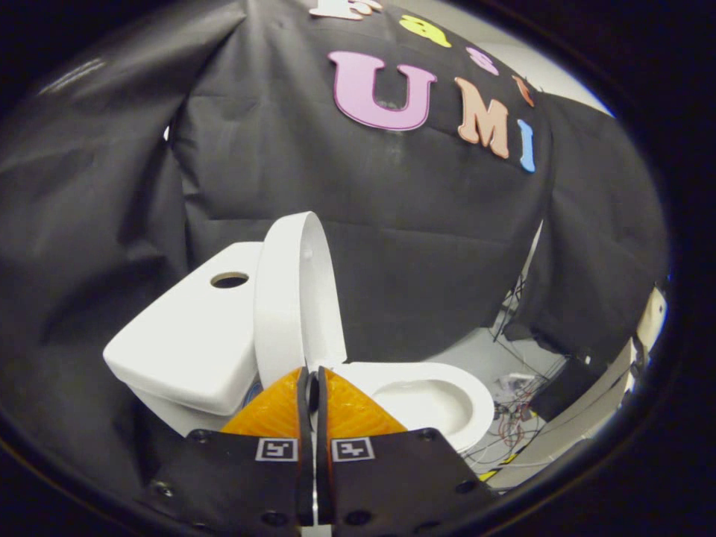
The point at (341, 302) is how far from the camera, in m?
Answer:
~0.732 metres
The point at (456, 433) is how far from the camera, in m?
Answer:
~0.353 metres
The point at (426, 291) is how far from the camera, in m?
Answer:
~0.823 metres
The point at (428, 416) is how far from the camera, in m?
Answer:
~0.444 metres
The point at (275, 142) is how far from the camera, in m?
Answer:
~0.473 metres
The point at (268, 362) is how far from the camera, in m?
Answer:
~0.128 metres
